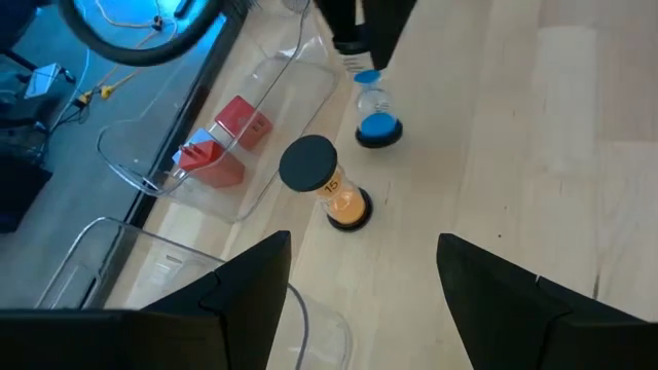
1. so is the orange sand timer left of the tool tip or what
Yes.
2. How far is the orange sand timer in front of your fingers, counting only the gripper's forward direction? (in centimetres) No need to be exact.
14 cm.
